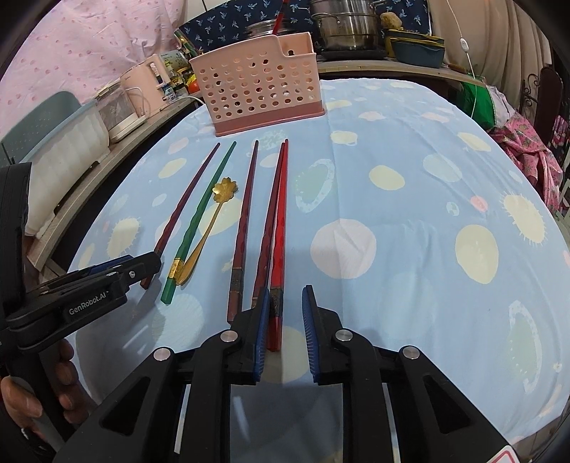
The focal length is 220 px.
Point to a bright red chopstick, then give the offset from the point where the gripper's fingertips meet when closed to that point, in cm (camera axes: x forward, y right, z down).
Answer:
(280, 242), offset (2.9, -0.6, -3.4)

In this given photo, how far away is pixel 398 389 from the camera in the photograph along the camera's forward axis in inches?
2.12

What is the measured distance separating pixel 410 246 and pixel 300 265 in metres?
0.08

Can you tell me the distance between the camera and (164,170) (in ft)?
1.00

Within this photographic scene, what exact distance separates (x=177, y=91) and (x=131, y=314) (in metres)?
1.06

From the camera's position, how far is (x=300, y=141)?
251 millimetres

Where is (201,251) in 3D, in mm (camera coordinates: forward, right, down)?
(174, -70, 10)

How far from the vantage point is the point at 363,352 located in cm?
6.5

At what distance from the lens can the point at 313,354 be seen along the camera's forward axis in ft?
0.24

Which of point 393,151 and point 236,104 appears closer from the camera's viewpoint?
point 393,151

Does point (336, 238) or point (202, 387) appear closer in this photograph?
point (202, 387)

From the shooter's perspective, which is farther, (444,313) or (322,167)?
(322,167)

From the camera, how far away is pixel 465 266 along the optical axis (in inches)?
4.44

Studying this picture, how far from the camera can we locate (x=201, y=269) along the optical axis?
16.1 centimetres

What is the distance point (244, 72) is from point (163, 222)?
9.21 inches

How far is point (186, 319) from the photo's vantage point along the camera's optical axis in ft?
0.45

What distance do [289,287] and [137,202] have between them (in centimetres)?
26.3

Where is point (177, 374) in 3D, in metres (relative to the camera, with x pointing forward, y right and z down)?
(0.060, -0.038, 0.047)
